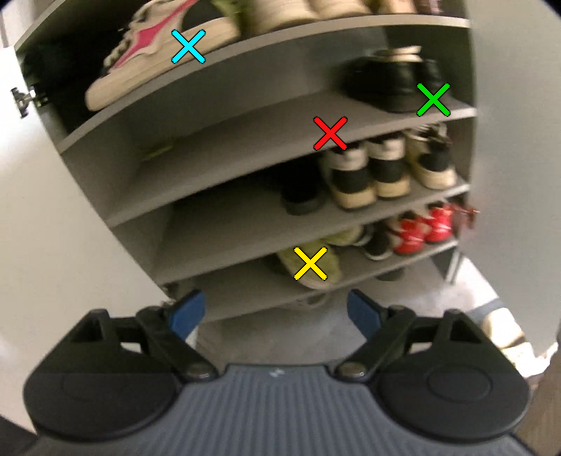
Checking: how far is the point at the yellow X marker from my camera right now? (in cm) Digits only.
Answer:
54.3
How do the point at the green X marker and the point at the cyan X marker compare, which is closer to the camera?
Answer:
point at the cyan X marker
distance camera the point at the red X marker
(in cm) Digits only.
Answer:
41.1
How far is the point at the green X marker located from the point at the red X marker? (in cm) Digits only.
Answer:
22.1
